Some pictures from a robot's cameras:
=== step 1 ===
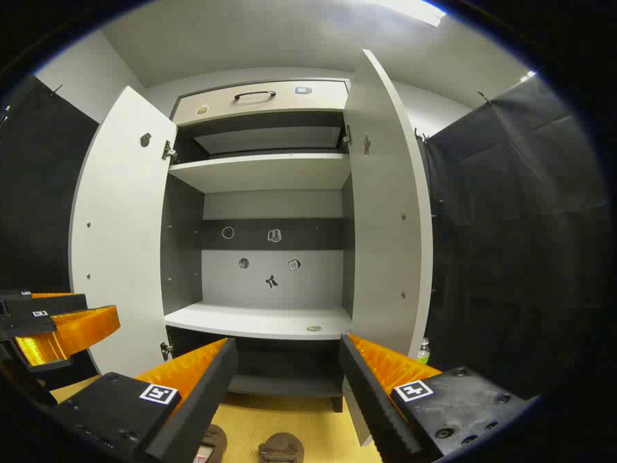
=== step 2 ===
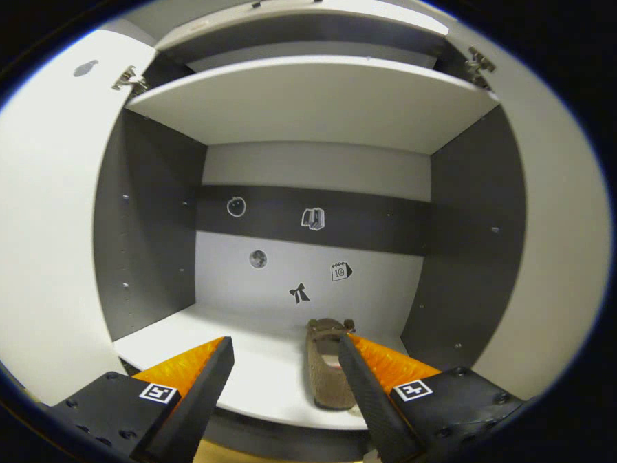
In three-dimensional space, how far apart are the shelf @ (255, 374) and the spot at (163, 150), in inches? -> ~18.2 inches
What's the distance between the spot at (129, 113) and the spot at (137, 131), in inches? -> approx 1.7 inches
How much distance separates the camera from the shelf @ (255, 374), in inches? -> Looks like 9.9 inches.
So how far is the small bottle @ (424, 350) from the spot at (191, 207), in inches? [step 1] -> Estimated: 37.8 inches.
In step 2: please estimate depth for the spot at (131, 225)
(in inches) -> 10.6 inches, roughly.
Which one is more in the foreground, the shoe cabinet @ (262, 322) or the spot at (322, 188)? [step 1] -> Should be the shoe cabinet @ (262, 322).
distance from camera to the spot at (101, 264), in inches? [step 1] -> Roughly 10.0 inches from the viewpoint.
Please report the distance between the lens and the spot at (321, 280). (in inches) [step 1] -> I'd say 27.9 inches.
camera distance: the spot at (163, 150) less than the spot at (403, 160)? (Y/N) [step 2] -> Y
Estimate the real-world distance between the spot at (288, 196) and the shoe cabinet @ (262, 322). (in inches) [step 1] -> Approximately 18.6 inches.
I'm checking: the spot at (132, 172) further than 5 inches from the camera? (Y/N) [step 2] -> Y
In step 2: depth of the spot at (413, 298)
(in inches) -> Depth: 15.3 inches.
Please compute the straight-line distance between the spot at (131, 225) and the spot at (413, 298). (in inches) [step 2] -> Roughly 21.1 inches in a straight line.
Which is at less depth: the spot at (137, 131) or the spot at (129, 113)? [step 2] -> The spot at (129, 113).
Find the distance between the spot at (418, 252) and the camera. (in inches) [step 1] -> Maybe 8.0 inches.
